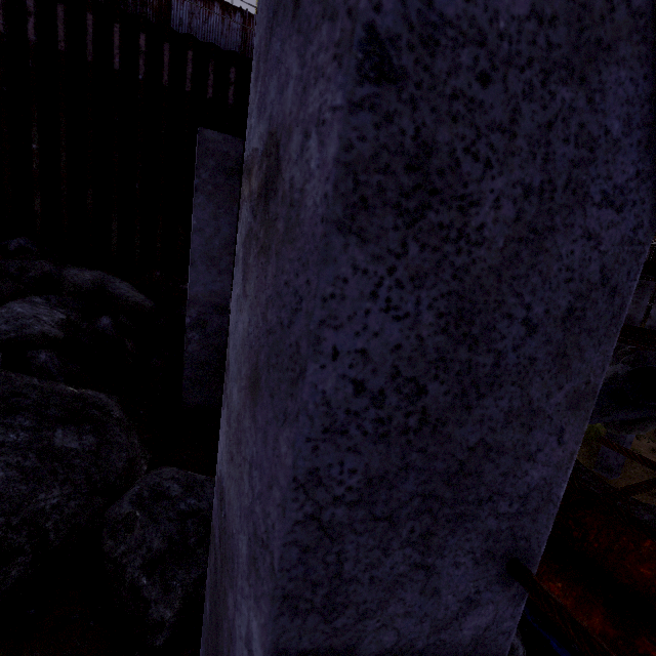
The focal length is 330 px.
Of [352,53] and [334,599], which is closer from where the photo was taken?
[352,53]

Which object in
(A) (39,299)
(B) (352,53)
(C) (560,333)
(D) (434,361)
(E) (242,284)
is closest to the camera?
(B) (352,53)

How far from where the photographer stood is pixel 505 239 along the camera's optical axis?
1.42 ft

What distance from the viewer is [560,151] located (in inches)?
16.9

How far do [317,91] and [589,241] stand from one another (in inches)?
17.8

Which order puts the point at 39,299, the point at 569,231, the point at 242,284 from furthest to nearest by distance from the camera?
the point at 39,299, the point at 242,284, the point at 569,231

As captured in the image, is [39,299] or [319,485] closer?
[319,485]

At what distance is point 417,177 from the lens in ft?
1.17

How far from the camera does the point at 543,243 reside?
1.52 ft

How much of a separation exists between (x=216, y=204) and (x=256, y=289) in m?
4.75

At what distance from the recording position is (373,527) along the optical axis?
0.47m

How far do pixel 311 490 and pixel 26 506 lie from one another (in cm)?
357

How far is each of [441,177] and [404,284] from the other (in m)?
0.12

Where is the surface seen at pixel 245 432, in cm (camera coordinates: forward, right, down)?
(65, -16, 20)

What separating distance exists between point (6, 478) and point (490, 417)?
384cm

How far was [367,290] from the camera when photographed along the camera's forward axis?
0.37m

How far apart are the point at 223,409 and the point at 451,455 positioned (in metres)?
0.65

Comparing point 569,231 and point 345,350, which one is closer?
point 345,350

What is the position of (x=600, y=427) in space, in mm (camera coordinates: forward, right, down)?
(7336, 6087, 2235)

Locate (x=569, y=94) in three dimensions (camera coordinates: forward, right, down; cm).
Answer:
(41, 30, -29)

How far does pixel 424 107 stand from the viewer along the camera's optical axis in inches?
13.4

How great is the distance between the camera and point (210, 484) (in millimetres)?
3359

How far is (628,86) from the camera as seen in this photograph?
45 cm
